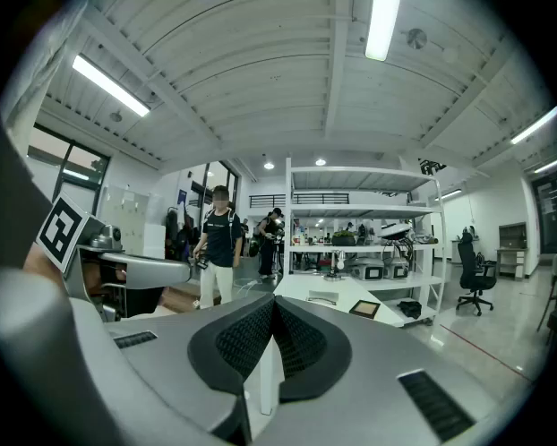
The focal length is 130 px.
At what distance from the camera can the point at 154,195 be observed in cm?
242.5

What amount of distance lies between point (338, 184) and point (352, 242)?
2.559ft

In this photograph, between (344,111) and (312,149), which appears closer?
(344,111)

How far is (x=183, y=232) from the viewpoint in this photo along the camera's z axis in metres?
2.868

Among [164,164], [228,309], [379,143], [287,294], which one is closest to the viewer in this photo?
[228,309]

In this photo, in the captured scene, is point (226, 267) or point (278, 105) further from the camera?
point (278, 105)

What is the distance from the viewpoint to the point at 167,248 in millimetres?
2614

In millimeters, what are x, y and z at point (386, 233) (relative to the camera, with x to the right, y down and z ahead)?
(1134, 103, 1202)

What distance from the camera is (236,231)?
1.362m

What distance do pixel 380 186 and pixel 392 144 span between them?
104.3cm

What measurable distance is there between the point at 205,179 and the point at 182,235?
2726 millimetres

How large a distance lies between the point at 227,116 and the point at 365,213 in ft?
7.729

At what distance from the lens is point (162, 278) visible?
0.116 metres

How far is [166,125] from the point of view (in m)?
1.572

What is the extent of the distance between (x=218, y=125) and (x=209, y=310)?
101.55 inches

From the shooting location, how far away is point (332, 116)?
1.425 metres

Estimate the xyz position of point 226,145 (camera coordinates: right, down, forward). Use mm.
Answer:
(-954, -1426, 2195)

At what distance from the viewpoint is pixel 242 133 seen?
2068 mm

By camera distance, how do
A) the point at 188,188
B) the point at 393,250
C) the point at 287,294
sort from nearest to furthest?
1. the point at 287,294
2. the point at 393,250
3. the point at 188,188

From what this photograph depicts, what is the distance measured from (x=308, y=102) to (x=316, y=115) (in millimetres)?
269

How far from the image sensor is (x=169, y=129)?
167.6cm

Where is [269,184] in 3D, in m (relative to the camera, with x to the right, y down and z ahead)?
(-0.462, -1.886, 6.534)
